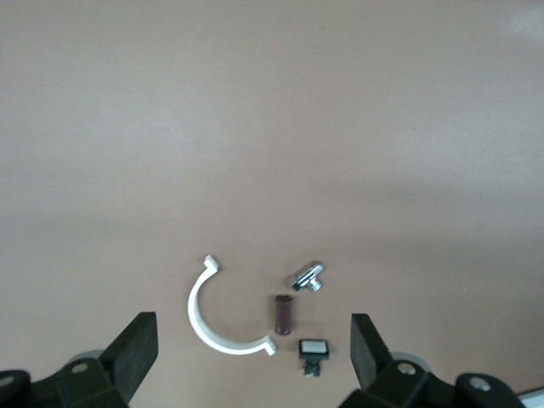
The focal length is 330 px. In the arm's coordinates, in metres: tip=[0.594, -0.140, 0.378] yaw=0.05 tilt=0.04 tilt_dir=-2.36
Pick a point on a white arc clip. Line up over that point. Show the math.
White arc clip: at (216, 342)
Going straight down, the gripper lands at: (275, 219)
Gap right in the picture ≈ -0.105 m
Gap up in the picture ≈ -0.211 m
Picture right, in the arm's axes = (cos(yaw), sin(yaw)) = (cos(0.05), sin(0.05)) = (0.999, 0.050)
Picture up, in the arm's axes = (-sin(yaw), cos(yaw)) = (-0.050, 0.999)
Move = gap right × picture right + gap up × picture up = -0.105 × (0.999, 0.050) + (-0.211) × (-0.050, 0.999) = (-0.094, -0.216) m
New position = tip + move = (0.594, -0.140) + (-0.094, -0.216) = (0.500, -0.356) m
Length of the move = √((-0.094)² + (-0.216)²) = 0.236 m
Lined up before moving (within 0.02 m)? 0.236 ≥ 0.02, so no
